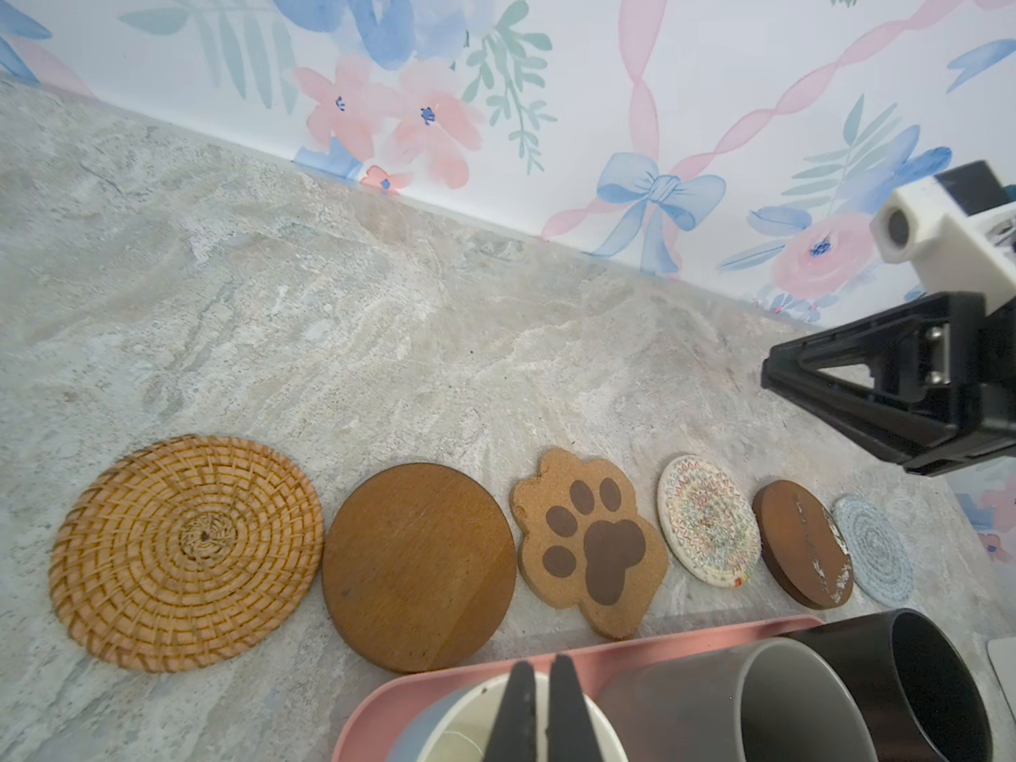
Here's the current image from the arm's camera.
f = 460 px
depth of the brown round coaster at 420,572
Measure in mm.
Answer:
256
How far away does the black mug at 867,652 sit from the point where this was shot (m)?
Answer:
0.274
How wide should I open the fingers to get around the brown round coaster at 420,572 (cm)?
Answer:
10.7
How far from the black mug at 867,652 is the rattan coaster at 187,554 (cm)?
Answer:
37.3
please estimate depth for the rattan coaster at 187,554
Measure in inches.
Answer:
8.6
